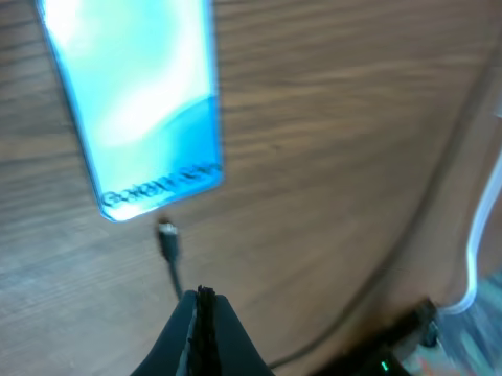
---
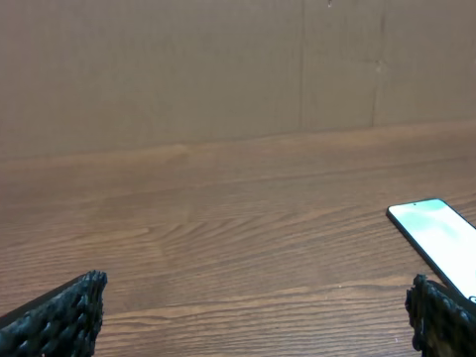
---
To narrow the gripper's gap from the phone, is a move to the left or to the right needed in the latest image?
right

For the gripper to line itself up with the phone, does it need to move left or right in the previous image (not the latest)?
left

